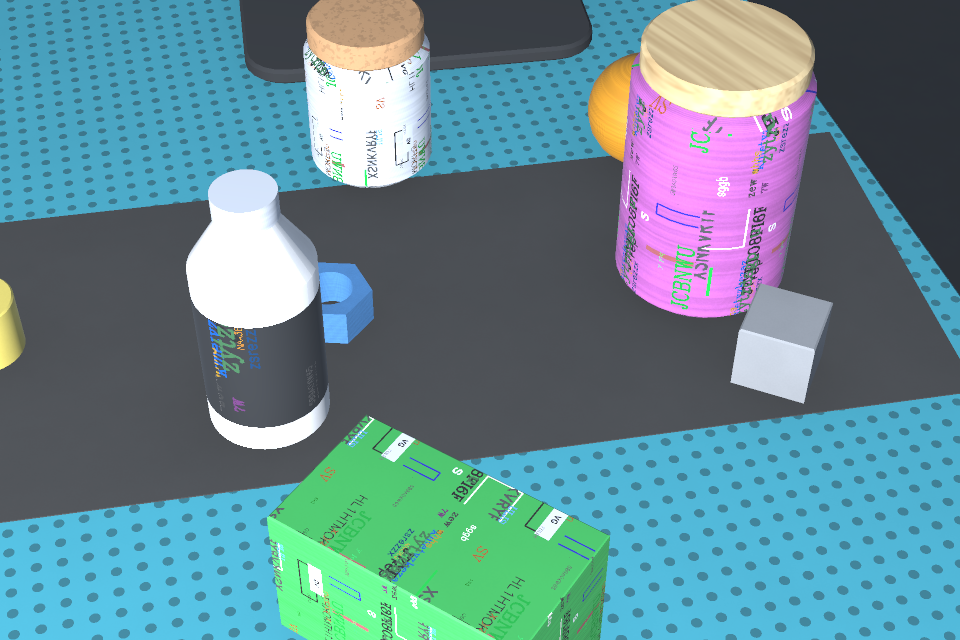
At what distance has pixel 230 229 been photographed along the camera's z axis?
67.5 cm

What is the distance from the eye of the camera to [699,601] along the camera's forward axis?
0.687 meters

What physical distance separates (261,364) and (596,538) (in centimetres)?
18.3

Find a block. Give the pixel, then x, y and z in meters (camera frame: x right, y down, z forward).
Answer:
[781, 342], at (0.144, 0.011, 0.751)

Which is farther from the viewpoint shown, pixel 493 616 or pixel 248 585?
pixel 248 585

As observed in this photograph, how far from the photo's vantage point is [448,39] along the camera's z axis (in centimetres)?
98.6

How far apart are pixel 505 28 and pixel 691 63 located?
0.282 metres

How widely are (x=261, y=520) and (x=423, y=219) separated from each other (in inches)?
8.82

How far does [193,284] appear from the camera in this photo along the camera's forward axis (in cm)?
69.4

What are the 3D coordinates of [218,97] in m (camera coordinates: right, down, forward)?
(-0.159, -0.135, 0.957)

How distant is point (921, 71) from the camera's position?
2.554 meters

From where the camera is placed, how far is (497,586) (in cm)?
60.2

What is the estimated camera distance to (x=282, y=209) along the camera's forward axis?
87.9 cm

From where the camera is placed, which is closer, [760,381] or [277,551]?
[277,551]

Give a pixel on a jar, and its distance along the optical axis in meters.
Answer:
[713,155], 0.737 meters

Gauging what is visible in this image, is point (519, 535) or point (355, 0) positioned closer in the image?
point (519, 535)

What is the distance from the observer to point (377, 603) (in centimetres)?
61.7

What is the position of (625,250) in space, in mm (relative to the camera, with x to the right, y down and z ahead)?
(75, -36, 815)

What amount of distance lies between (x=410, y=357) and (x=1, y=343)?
202 millimetres
